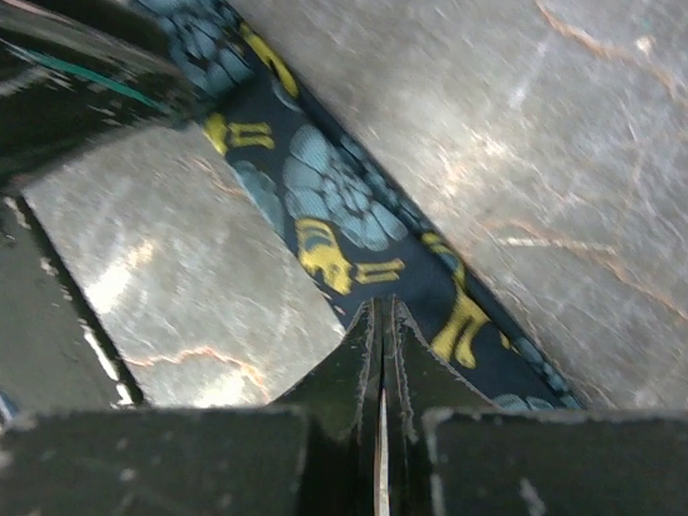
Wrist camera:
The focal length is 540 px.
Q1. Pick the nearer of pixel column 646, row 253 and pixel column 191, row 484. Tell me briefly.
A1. Pixel column 191, row 484, I think.

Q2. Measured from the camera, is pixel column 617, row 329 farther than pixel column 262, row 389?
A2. No.

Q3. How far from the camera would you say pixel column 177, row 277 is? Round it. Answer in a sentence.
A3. I'd estimate 21 centimetres.

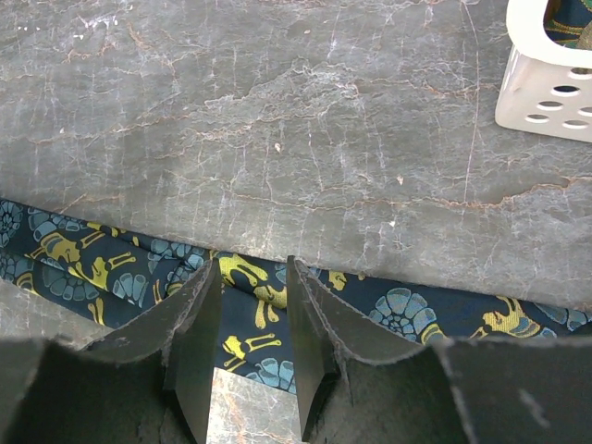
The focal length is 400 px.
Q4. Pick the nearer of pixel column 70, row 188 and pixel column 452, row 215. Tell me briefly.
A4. Pixel column 452, row 215, I think.

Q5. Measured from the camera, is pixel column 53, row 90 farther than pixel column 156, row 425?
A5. Yes.

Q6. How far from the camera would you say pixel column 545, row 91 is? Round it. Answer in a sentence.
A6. I'd estimate 16 centimetres.

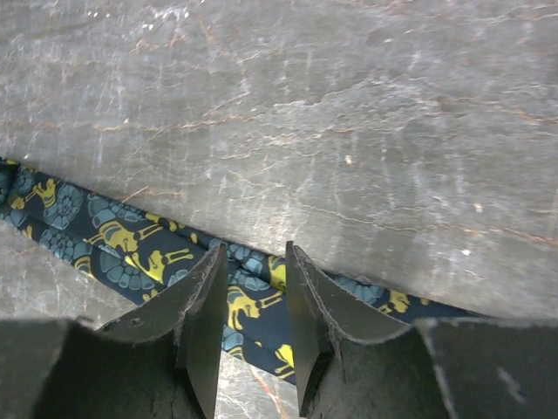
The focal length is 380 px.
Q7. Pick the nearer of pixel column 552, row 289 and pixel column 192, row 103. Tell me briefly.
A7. Pixel column 552, row 289, I think.

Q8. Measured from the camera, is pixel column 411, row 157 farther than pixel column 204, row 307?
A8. Yes.

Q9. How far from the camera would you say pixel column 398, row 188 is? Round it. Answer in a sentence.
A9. I'd estimate 21 centimetres.

